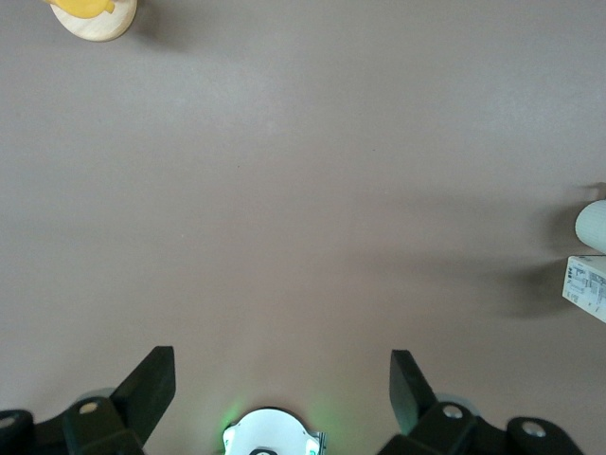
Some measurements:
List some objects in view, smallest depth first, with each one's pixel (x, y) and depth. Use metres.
1. round wooden base: [105, 27], 0.529 m
2. white box: [585, 278], 0.550 m

